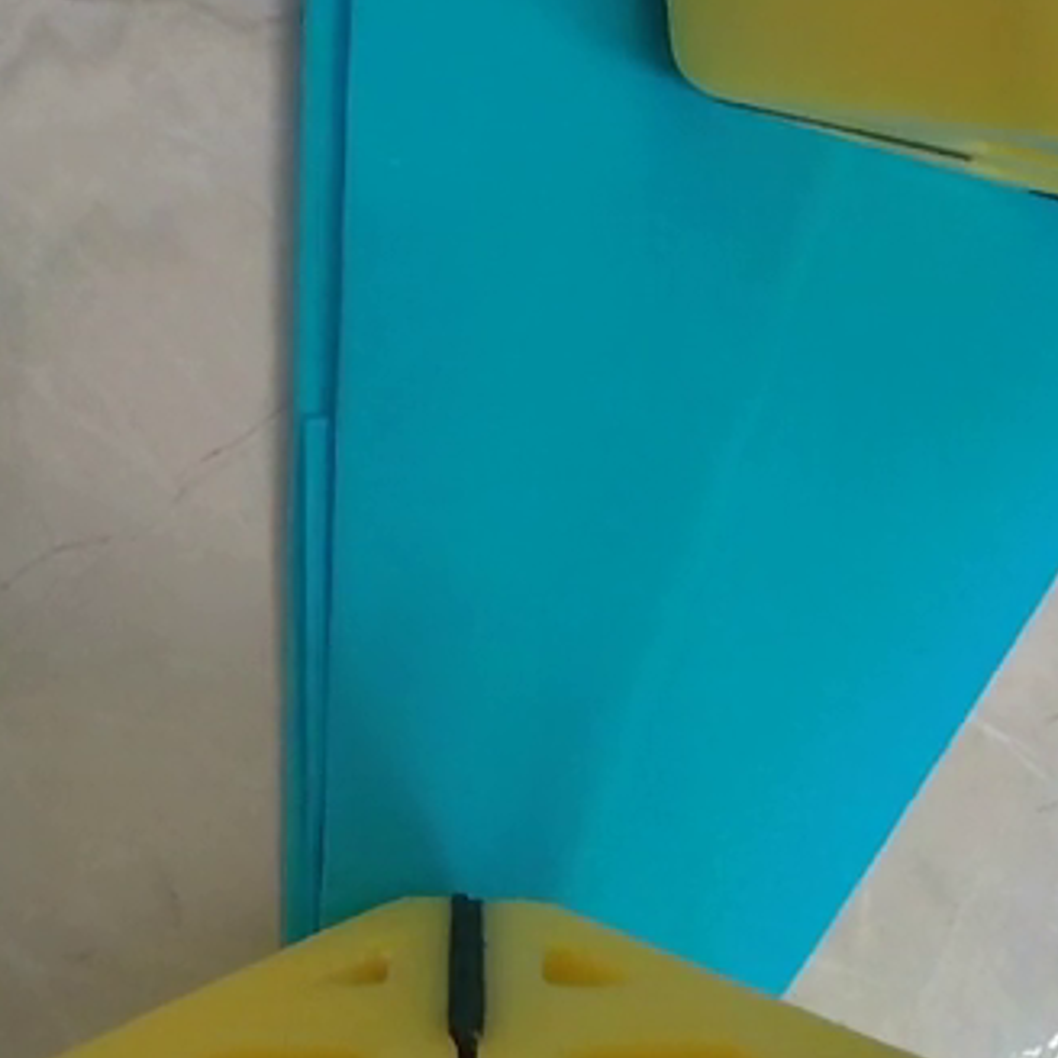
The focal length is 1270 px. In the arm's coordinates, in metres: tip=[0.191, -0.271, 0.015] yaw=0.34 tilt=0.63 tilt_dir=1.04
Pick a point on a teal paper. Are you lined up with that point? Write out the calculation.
Teal paper: pixel (714, 424)
Where the gripper would land if lowered straight down: (446, 957)
Gap right in the picture: about 0.024 m
Gap up in the picture: about 0.040 m
Picture right, in the arm's axes = (cos(yaw), sin(yaw)) = (cos(0.34), sin(0.34)) = (0.943, 0.333)
Picture up, in the arm's axes = (-sin(yaw), cos(yaw)) = (-0.333, 0.943)
Move = gap right * picture right + gap up * picture up = 0.024 * (0.943, 0.333) + 0.040 * (-0.333, 0.943) = (0.009, 0.046) m
Target = tip + move = (0.191, -0.271) + (0.009, 0.046) = (0.200, -0.225) m
Distance to move = sqrt(0.009^2 + 0.046^2) = 0.047 m
Lined up (within 0.02 m)? 0.047 >= 0.02, so no
